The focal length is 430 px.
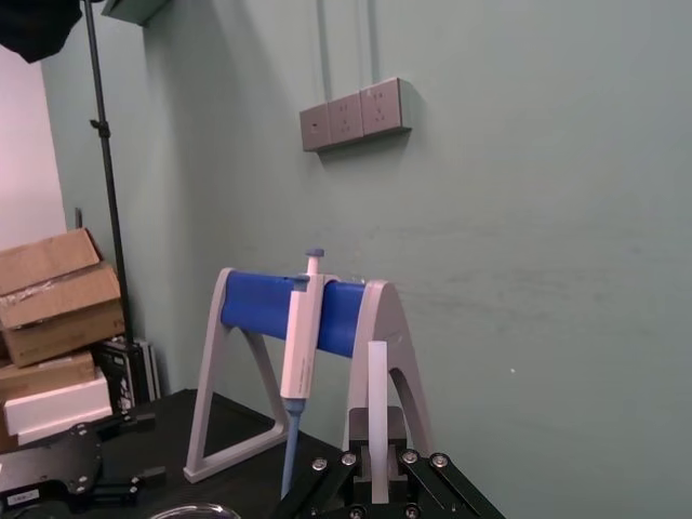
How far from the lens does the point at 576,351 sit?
0.645 meters

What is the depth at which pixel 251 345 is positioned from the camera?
61.9 cm

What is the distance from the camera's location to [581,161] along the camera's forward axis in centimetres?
60.7

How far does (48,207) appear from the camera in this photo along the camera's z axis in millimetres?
2296

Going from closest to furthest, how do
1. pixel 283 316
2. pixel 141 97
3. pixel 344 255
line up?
pixel 283 316, pixel 344 255, pixel 141 97

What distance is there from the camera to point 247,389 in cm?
128.9

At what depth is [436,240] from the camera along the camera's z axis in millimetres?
781

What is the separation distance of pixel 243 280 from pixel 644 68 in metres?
0.585

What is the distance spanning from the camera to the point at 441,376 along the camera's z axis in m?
0.812

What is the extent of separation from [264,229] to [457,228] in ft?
1.830

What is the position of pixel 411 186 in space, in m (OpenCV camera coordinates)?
(0.115, -0.150, 0.802)

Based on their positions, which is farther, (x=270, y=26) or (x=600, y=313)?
(x=270, y=26)

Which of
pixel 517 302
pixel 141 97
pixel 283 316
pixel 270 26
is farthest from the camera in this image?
pixel 141 97

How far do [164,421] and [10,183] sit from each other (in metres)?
2.150

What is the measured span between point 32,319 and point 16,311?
0.183 ft

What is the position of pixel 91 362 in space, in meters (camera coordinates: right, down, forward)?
(-0.990, 0.369, 1.615)

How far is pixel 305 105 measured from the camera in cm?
95.9

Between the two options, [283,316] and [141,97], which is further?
[141,97]

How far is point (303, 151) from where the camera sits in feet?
3.230

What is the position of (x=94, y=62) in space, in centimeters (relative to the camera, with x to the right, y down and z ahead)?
(-67.4, -53.9, 111.2)

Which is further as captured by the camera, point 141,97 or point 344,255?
point 141,97

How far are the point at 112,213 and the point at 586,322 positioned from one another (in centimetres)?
112.3

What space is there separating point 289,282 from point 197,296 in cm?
103.3
